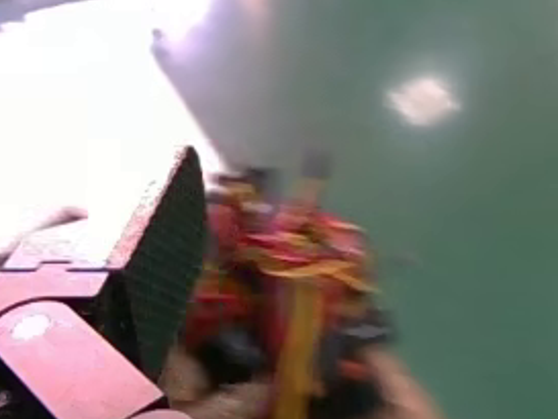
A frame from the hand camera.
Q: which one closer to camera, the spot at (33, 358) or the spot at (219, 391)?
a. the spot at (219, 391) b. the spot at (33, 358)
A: b
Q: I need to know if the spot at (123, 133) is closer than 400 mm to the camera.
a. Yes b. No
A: b
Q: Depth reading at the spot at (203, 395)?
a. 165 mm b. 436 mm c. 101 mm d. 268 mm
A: b
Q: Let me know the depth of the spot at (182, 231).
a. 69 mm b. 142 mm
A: b
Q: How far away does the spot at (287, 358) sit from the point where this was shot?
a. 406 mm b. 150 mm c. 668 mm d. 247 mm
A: a
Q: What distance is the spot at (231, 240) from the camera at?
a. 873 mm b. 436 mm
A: b
